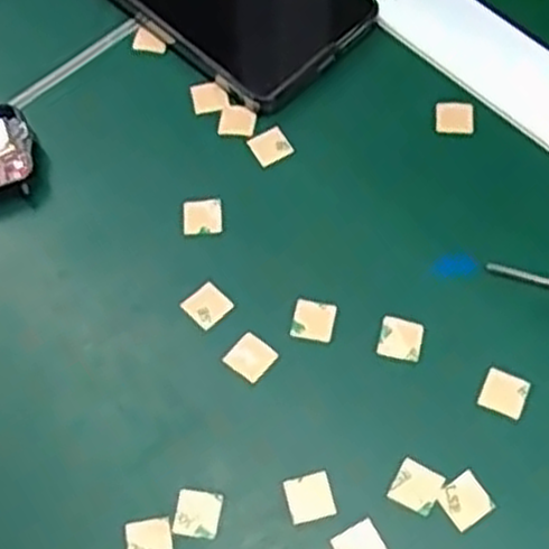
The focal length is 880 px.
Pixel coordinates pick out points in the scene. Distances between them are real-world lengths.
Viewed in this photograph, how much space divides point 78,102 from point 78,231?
6.9 cm

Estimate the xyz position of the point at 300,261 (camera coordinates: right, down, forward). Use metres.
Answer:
(0.011, -0.005, 0.353)

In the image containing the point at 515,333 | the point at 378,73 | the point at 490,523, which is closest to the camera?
the point at 490,523

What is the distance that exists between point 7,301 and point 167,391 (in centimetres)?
7.9

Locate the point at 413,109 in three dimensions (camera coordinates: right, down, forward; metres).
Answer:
(0.060, -0.071, 0.380)

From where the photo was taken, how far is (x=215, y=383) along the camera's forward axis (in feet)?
1.08

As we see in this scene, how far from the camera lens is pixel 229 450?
31.6 centimetres

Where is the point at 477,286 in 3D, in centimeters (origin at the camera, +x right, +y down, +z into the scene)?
(7.9, 0.5, 34.0)

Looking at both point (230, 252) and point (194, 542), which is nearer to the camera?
point (194, 542)

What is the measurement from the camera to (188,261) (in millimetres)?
355

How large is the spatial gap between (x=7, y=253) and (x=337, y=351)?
0.14 m

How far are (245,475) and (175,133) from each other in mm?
154

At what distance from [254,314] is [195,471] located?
0.06 m

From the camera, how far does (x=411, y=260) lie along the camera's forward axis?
1.136ft

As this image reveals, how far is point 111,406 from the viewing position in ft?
1.07

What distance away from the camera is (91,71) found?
40.5cm

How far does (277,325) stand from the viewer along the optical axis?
1.112 ft

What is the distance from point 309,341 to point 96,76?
0.16 meters

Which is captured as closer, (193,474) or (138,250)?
(193,474)

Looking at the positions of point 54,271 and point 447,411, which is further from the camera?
point 54,271

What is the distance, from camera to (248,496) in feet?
1.01

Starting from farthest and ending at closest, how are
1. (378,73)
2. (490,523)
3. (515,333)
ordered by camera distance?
(378,73), (515,333), (490,523)

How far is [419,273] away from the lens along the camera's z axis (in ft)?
1.12
